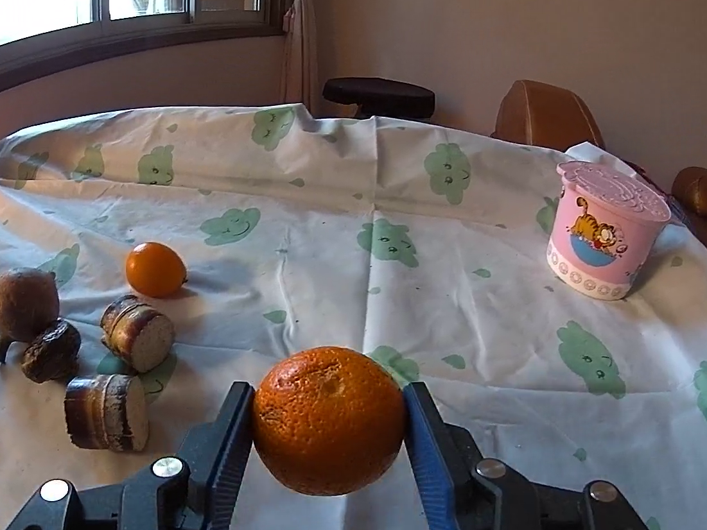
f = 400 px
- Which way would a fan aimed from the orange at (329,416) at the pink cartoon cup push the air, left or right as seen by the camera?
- Right
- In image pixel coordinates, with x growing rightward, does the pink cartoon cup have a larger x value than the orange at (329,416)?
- Yes
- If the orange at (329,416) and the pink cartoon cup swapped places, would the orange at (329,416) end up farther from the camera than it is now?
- Yes
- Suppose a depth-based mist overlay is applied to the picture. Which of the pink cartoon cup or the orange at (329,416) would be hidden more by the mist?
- The pink cartoon cup
